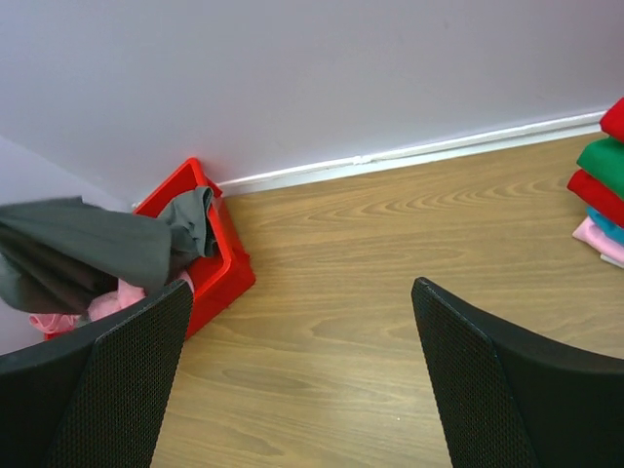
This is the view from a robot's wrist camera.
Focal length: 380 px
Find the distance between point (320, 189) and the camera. about 60.9cm
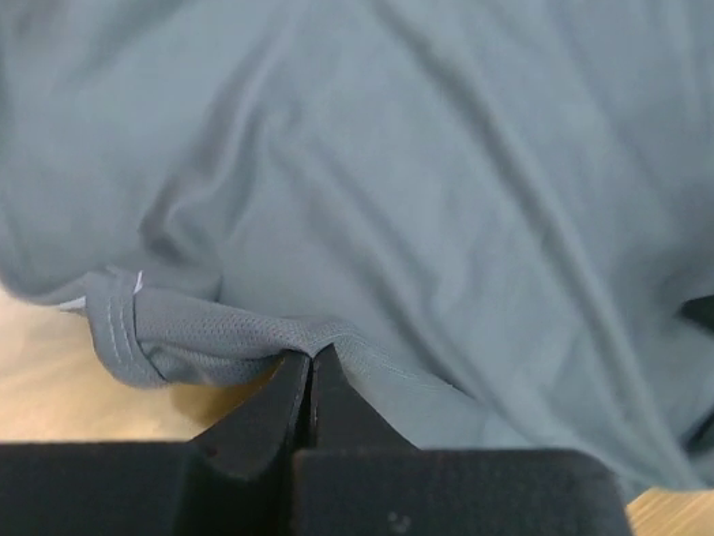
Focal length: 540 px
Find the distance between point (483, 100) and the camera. about 31.6cm
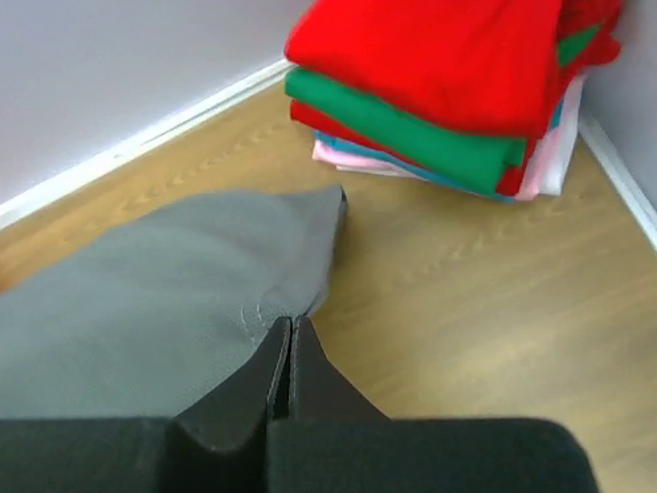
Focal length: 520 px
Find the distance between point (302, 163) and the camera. about 59.8cm
